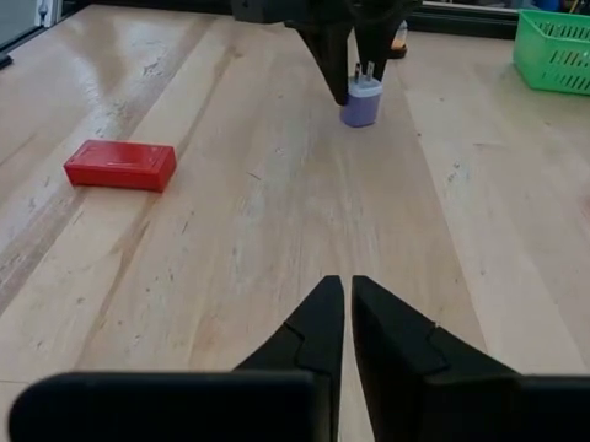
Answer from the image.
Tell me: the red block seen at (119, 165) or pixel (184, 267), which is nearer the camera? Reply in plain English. Closer: pixel (184, 267)
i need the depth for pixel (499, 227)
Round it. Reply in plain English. 26 cm from the camera.
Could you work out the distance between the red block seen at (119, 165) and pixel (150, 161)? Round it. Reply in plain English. roughly 2 cm
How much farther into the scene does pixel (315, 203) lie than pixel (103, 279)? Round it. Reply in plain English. About 5 cm further away.
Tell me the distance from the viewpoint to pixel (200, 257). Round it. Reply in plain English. About 23 cm from the camera.
